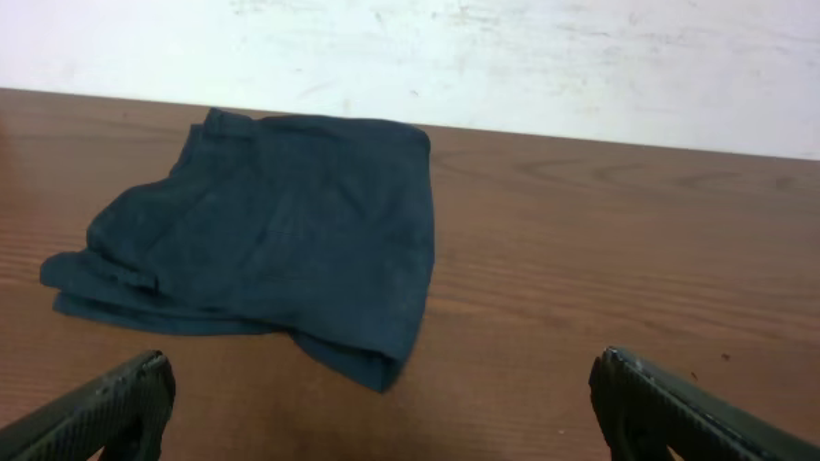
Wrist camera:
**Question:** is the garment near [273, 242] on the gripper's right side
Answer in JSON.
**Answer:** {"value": false}

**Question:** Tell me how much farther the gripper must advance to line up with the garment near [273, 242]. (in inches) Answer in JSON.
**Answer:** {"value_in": 8.6}

